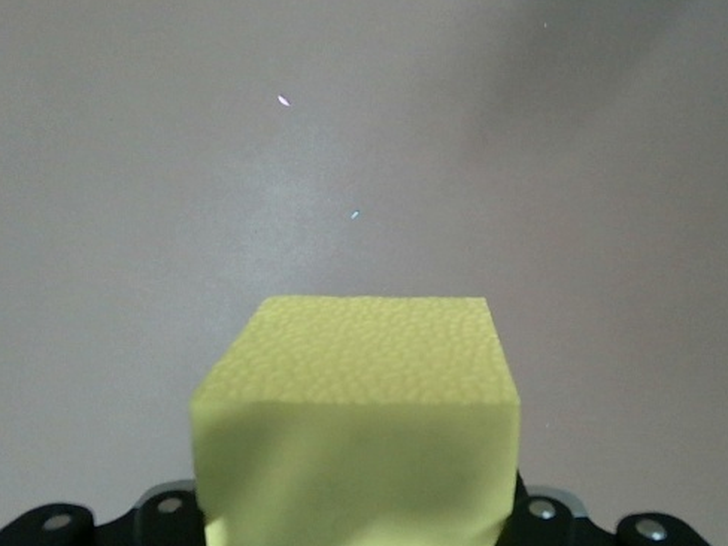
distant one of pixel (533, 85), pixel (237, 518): pixel (533, 85)
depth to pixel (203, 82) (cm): 39.3
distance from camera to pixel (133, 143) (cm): 41.5
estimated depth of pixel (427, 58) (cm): 37.0
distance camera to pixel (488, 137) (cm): 38.3
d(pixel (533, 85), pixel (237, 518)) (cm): 33.4
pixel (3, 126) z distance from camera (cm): 42.1
